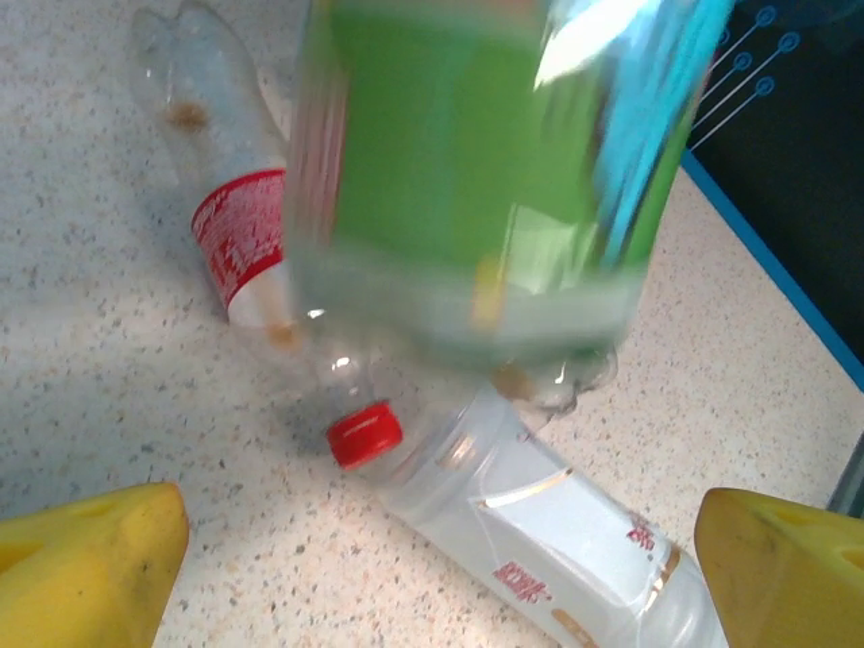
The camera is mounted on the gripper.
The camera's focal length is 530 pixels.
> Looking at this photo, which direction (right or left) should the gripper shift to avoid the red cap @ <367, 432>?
Right
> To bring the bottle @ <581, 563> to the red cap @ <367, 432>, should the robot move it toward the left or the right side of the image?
Left
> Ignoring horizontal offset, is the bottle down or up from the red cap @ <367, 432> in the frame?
Down
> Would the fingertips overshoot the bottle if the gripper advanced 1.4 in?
No
